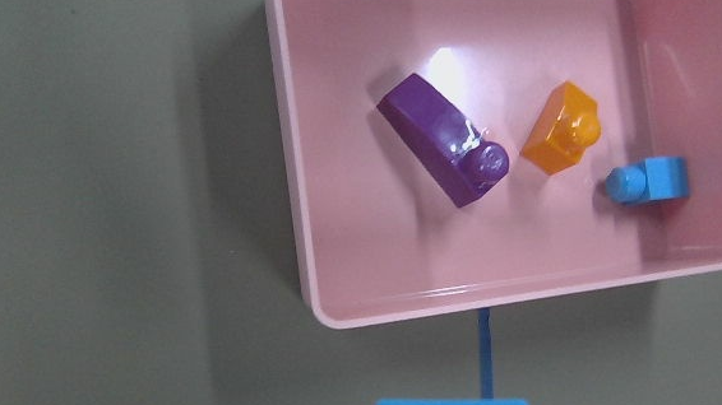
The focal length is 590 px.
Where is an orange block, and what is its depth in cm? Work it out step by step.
Pixel: (568, 127)
Edges: (539, 166), (588, 96)
Apparent size = sqrt((588 - 539)**2 + (166 - 96)**2) = 85 px
Real size ~ 6.3 cm
Depth = focal length * real size / apparent size = 590 * 6.3 / 85 = 43.7 cm
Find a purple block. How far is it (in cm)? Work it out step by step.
Pixel: (466, 163)
Edges: (401, 81), (489, 189)
Apparent size = sqrt((489 - 401)**2 + (189 - 81)**2) = 139 px
Real size ~ 9.6 cm
Depth = focal length * real size / apparent size = 590 * 9.6 / 139 = 40.7 cm
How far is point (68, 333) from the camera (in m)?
0.360
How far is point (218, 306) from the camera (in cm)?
38.5
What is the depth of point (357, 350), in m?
0.410
